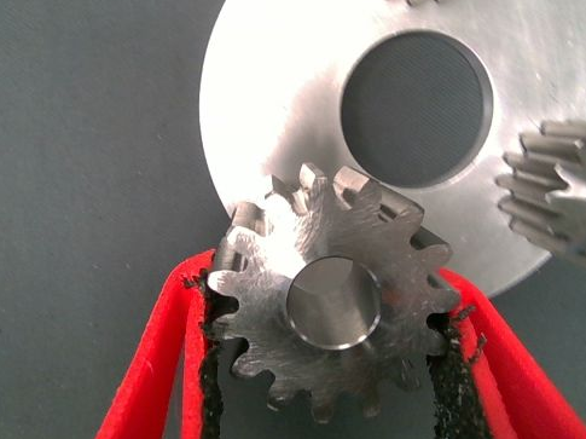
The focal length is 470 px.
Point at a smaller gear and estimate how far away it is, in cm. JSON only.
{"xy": [578, 185], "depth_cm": 13.2}
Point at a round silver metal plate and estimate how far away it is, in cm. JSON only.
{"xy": [299, 21], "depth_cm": 14.5}
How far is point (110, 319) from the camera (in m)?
0.162
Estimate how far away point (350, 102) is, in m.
0.158
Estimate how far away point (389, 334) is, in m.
0.077
